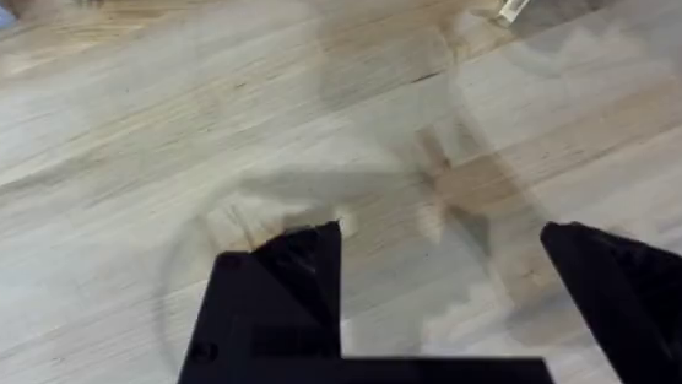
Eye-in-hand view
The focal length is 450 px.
What distance is there between the surface at column 544, row 108 and the surface at column 383, row 195?
a: 31.2cm
b: 17.9cm
c: 54.4cm
Answer: b
What distance is there between the surface at column 15, row 254 and the surface at column 176, row 331?
a: 29.5cm
b: 15.8cm
c: 4.5cm
d: 8.4cm
Answer: b
What distance is there between the surface at column 445, row 349 and the surface at column 421, row 115?
a: 6.2cm
b: 41.2cm
c: 11.7cm
d: 22.0cm
Answer: d
Can you tell if the surface at column 88, row 123 is more than 70cm away from the camera?
a: Yes
b: No
Answer: b
How far off is the surface at column 445, row 349 from whoever took this picture?
a: 88.3cm
b: 189.4cm
c: 41.1cm
Answer: c
How much distance separates the camera from the surface at column 383, row 195?
a: 62.3cm
b: 41.9cm
Answer: b
How far away from the viewer does the surface at column 421, row 115 sit?
a: 27.9cm
b: 42.7cm
c: 65.3cm
Answer: b
